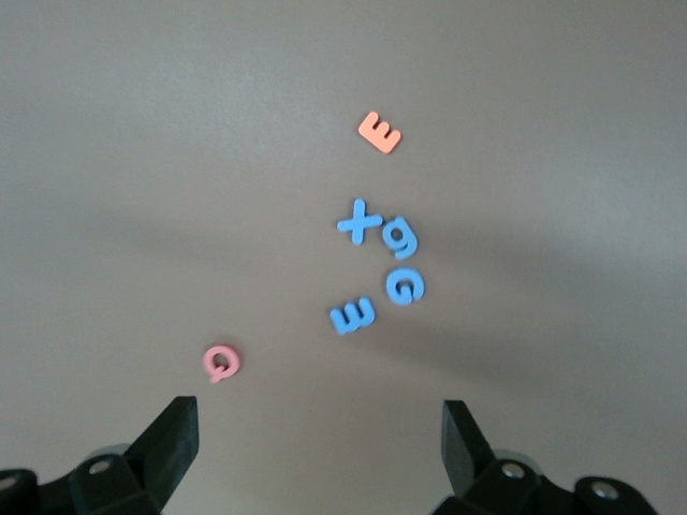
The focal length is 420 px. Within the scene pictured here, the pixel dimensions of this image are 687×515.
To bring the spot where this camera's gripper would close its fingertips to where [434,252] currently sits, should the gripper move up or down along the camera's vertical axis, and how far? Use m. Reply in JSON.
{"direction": "up", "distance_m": 0.070}

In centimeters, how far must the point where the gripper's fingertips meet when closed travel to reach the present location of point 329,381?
23.3

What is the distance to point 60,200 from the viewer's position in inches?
14.68

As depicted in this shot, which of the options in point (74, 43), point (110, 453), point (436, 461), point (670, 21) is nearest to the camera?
point (110, 453)

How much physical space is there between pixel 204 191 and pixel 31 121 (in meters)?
0.163

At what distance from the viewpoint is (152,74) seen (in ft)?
1.133

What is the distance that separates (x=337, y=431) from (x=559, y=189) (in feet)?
0.975

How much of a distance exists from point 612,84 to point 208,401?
0.448 metres

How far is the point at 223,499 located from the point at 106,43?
1.448 feet

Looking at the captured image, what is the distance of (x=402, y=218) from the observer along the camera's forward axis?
1.152 feet

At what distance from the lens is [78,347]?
15.82 inches

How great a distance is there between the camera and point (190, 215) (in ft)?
1.207

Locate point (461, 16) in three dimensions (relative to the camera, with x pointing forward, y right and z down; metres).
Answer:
(0.321, 0.089, -0.191)

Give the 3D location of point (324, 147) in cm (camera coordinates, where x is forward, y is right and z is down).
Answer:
(34.8, -1.9, -9.6)

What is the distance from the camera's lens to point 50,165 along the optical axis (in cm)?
36.7

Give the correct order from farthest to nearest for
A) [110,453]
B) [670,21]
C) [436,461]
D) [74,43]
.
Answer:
1. [436,461]
2. [74,43]
3. [670,21]
4. [110,453]

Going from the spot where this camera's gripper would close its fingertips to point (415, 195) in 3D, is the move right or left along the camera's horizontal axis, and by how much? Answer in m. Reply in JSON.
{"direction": "right", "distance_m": 0.069}

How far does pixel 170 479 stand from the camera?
0.128 meters

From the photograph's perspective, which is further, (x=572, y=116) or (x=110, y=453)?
(x=572, y=116)

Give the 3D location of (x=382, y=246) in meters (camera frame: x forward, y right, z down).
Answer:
(0.362, 0.031, -0.014)

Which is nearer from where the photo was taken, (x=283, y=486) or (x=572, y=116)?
(x=572, y=116)

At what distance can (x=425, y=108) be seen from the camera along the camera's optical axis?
0.337 metres

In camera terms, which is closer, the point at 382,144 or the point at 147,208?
the point at 382,144

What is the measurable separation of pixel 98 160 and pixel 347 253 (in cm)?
23.4

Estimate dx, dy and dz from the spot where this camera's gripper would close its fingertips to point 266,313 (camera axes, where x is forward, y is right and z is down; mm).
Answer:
(218, -63, -15)

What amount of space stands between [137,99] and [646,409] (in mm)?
528

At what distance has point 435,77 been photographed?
0.331m
